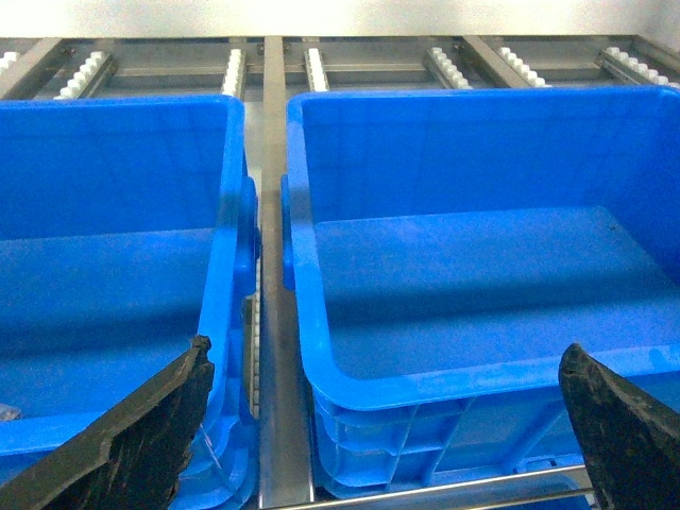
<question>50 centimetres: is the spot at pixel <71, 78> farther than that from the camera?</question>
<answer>Yes</answer>
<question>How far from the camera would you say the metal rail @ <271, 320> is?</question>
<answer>40.5 centimetres</answer>
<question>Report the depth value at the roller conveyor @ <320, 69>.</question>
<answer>88.3 centimetres</answer>
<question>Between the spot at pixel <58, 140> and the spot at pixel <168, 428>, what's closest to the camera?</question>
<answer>The spot at pixel <168, 428></answer>
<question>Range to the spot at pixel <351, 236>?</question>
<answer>50.8 centimetres</answer>
